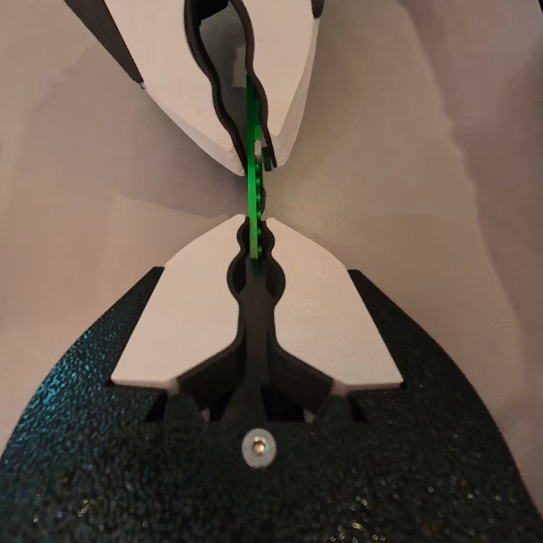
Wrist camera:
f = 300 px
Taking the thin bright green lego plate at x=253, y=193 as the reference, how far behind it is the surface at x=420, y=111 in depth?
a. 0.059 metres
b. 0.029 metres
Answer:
a.
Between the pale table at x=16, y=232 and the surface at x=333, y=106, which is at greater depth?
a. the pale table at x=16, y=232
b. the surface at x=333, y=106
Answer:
b.
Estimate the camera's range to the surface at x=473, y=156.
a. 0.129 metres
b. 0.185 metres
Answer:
b.
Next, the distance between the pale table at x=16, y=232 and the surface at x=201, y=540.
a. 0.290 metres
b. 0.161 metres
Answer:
b.
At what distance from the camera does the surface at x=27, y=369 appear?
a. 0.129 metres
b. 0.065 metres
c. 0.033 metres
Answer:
a.
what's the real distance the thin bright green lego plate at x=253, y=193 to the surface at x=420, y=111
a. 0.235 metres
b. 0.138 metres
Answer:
b.
